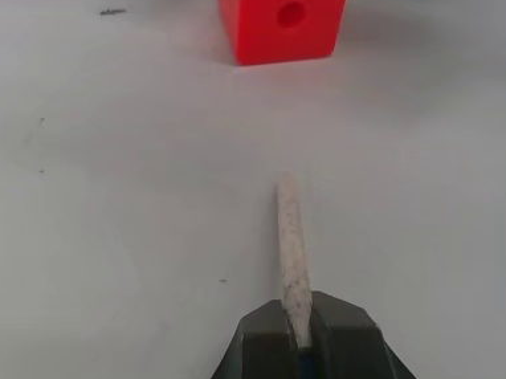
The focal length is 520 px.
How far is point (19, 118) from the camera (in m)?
0.128
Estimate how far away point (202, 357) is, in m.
0.099
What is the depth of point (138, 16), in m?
0.152
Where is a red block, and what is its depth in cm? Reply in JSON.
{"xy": [284, 3], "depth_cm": 13.2}
